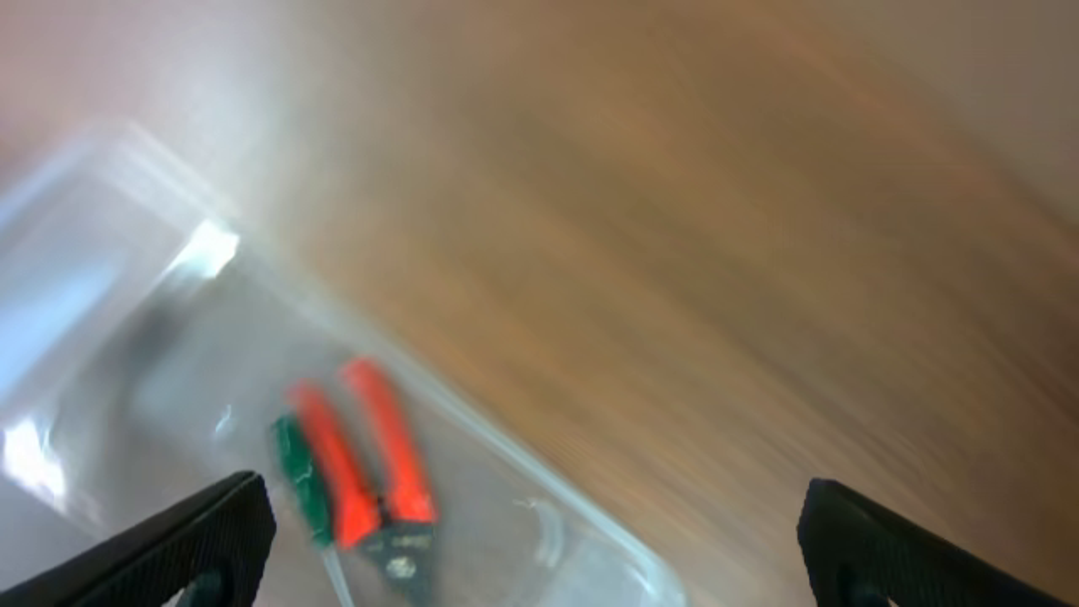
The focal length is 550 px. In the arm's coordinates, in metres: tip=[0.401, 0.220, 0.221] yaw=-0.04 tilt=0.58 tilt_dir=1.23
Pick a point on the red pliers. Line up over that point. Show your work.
Red pliers: pixel (383, 523)
Going straight down, the gripper lands at: (461, 408)
Offset right in the picture: about -0.042 m
Offset up in the picture: about -0.063 m
Picture right, in the arm's axes = (cos(yaw), sin(yaw)) = (cos(-0.04), sin(-0.04)) = (0.999, -0.040)
Picture up, in the arm's axes = (-sin(yaw), cos(yaw)) = (0.040, 0.999)
Move = offset right * picture right + offset up * picture up = -0.042 * (0.999, -0.040) + (-0.063) * (0.040, 0.999) = (-0.044, -0.061) m
Target = tip + move = (0.401, 0.220) + (-0.044, -0.061) = (0.357, 0.159) m
Length of the move = sqrt((-0.044)^2 + (-0.061)^2) = 0.075 m
Lined up before the move (within 0.02 m)? 0.075 >= 0.02, so no
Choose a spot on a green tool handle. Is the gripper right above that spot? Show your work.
Green tool handle: pixel (294, 449)
Going straight down, the gripper lands at: (461, 408)
Offset right in the picture: about -0.091 m
Offset up in the picture: about -0.022 m
Picture right, in the arm's axes = (cos(yaw), sin(yaw)) = (cos(-0.04), sin(-0.04)) = (0.999, -0.040)
Picture up, in the arm's axes = (-sin(yaw), cos(yaw)) = (0.040, 0.999)
Move = offset right * picture right + offset up * picture up = -0.091 * (0.999, -0.040) + (-0.022) * (0.040, 0.999) = (-0.092, -0.018) m
Target = tip + move = (0.401, 0.220) + (-0.092, -0.018) = (0.309, 0.202) m
Length of the move = sqrt((-0.092)^2 + (-0.018)^2) = 0.094 m
Lined up (within 0.02 m)? 0.094 >= 0.02, so no
